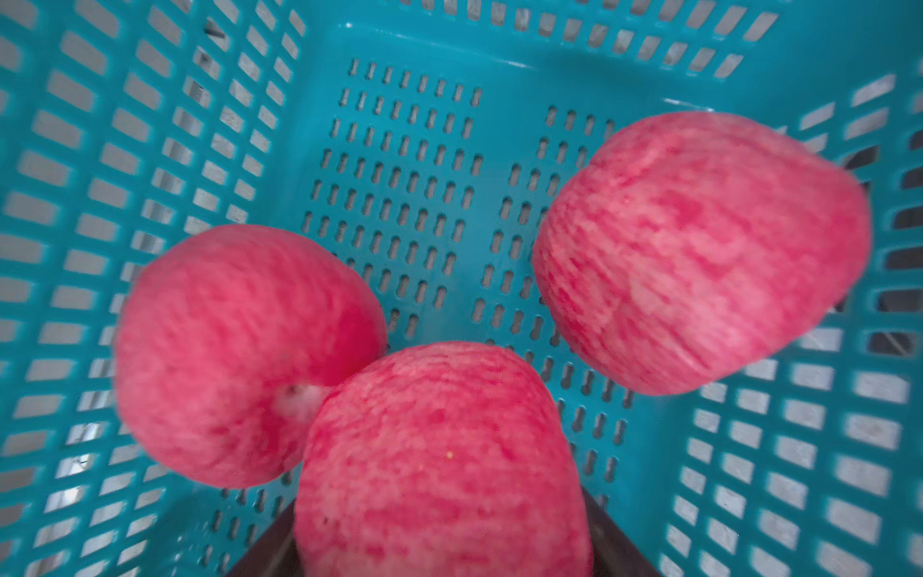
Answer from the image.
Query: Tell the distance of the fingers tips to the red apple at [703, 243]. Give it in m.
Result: 0.087 metres
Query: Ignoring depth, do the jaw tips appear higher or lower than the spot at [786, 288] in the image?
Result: lower
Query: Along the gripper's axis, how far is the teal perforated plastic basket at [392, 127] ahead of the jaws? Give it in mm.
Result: 109 millimetres
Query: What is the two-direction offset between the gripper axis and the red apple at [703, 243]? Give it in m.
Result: right by 0.055 metres; up by 0.067 metres
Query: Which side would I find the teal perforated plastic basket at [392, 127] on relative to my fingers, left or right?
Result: left
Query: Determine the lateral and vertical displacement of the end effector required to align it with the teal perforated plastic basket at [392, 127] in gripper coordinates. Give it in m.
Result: left by 0.027 metres; up by 0.088 metres
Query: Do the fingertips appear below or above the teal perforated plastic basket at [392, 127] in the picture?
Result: below
